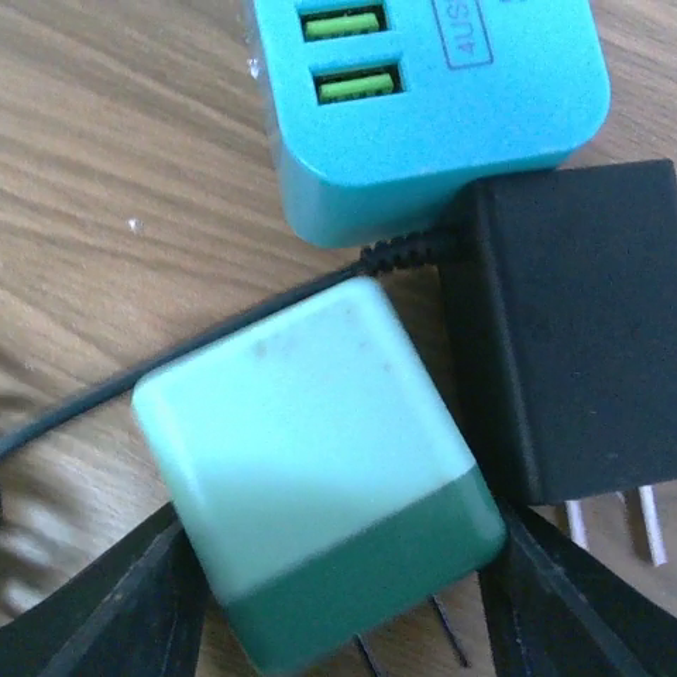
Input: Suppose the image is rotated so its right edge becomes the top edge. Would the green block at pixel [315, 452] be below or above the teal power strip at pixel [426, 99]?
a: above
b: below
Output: b
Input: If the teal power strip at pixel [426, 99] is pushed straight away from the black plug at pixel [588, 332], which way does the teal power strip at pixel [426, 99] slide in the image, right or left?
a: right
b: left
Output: b
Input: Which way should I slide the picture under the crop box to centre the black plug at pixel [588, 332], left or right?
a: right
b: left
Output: b
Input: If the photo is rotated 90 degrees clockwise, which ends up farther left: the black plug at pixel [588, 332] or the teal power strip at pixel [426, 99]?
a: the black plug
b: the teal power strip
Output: a
